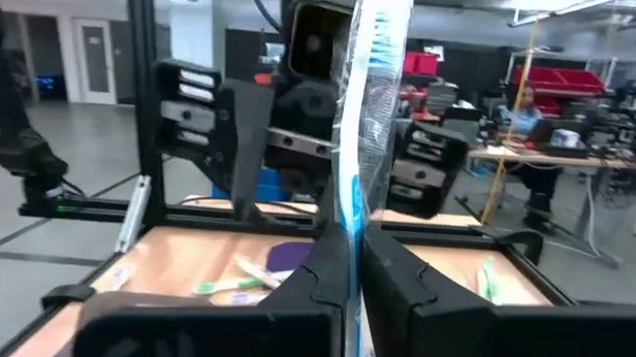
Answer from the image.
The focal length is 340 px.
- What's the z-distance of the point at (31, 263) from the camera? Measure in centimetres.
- Maybe 191.8 cm.
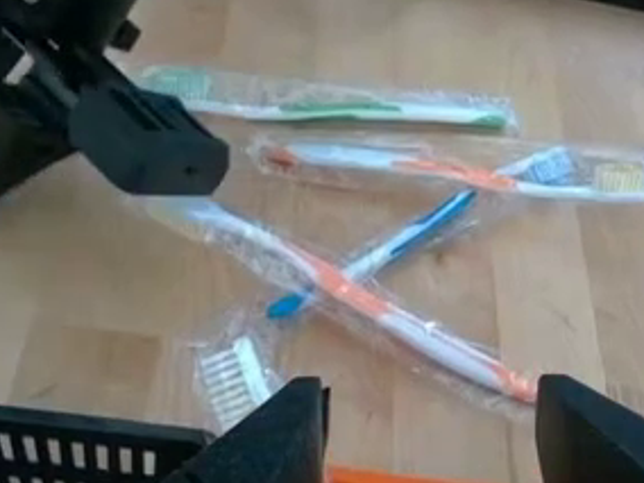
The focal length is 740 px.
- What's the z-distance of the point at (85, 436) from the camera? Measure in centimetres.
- Maybe 20.9 cm.
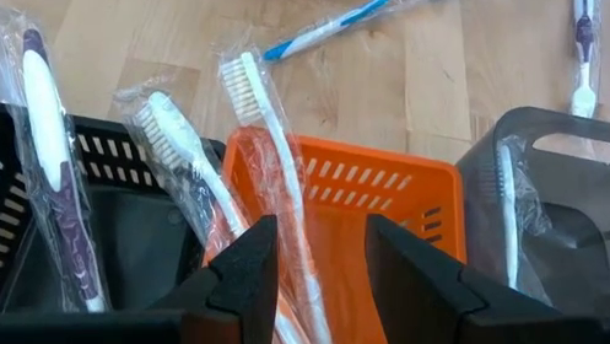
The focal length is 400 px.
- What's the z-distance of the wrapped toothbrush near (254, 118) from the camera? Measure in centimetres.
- Maybe 17.1 cm.
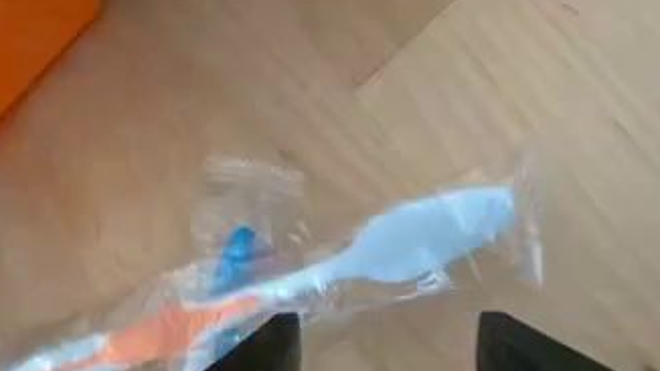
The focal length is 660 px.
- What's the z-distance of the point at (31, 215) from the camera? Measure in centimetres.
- Maybe 20.4 cm.
